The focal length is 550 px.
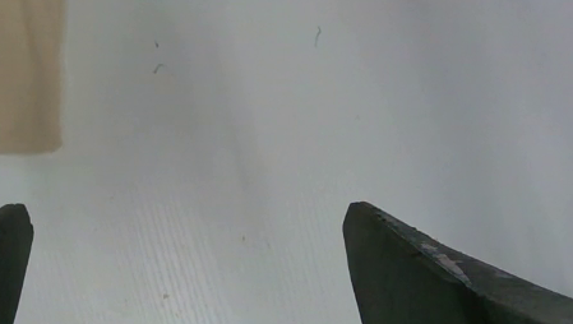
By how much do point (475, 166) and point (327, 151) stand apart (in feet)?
0.481

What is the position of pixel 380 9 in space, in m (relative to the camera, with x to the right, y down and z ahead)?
(0.077, -0.128, 0.476)

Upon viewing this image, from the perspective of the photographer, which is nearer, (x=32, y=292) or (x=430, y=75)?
(x=32, y=292)

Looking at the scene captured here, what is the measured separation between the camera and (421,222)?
1.556 feet

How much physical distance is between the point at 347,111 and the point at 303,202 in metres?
0.083

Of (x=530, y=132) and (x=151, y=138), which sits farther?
(x=530, y=132)

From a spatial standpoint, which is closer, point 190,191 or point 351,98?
point 190,191

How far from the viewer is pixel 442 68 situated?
1.642 ft

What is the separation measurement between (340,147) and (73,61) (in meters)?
0.212

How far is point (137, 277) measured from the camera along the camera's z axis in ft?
1.185

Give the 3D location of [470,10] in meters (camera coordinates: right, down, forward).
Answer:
(0.161, -0.136, 0.522)

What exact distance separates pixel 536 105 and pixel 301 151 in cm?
25.0

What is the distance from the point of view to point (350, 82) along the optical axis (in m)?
0.455

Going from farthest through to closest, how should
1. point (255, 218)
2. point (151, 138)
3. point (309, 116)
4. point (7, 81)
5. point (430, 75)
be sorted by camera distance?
point (430, 75) → point (309, 116) → point (255, 218) → point (151, 138) → point (7, 81)

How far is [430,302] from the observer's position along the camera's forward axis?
4.05 inches

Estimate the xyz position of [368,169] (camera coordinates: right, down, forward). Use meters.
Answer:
(0.062, 0.005, 0.455)

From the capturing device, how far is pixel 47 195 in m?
0.338

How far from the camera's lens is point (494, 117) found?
1.712 feet

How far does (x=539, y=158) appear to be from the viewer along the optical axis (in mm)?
542

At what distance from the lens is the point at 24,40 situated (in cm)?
31.8

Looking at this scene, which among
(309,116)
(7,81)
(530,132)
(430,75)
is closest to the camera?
(7,81)

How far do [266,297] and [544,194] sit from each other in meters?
0.289

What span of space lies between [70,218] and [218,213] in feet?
0.340
